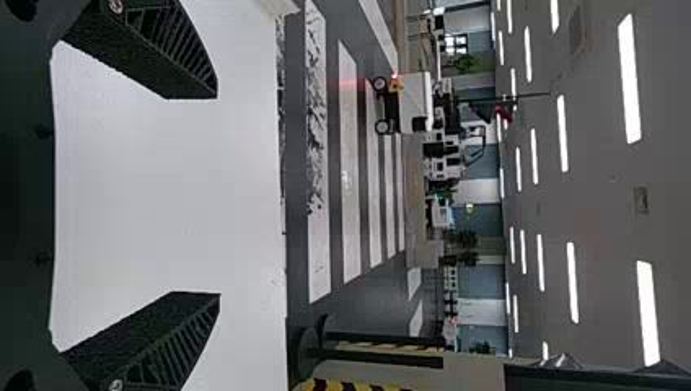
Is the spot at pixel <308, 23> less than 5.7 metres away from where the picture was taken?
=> Yes.
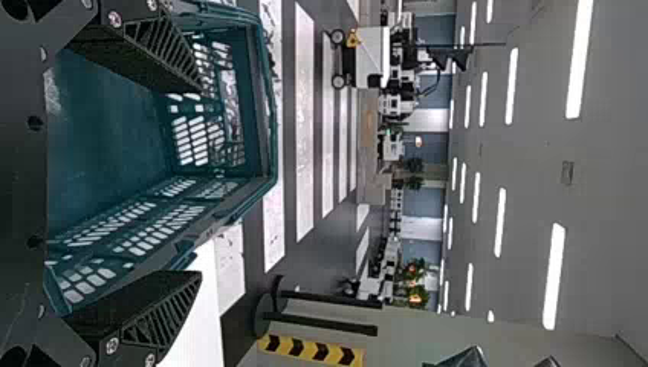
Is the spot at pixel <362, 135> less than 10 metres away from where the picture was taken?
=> Yes.
